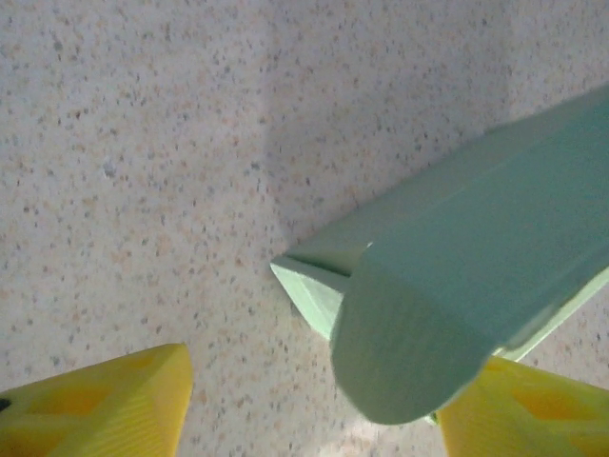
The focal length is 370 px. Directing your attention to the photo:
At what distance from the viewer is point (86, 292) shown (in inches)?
6.69

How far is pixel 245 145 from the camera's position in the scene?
0.653 feet

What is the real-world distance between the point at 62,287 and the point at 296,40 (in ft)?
0.593

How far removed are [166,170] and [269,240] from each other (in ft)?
0.207

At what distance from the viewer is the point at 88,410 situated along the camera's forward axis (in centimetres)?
7.3

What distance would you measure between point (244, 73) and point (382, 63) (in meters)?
0.085

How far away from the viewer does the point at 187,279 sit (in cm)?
18.0

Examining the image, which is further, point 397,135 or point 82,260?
point 397,135

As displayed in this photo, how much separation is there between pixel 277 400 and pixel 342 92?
0.171m

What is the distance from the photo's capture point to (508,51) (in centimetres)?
24.9

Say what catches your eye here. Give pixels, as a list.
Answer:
- paper box (476, 257)

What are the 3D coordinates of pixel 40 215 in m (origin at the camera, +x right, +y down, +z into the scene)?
(-0.124, -0.006, 0.172)

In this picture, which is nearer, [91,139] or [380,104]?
[91,139]

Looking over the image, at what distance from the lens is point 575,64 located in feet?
0.850

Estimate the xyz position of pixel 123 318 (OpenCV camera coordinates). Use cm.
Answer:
(-8.4, 4.2, 17.1)

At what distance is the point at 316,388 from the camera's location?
0.598 feet

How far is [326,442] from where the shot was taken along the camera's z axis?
0.586 ft

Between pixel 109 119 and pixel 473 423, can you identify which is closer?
pixel 473 423
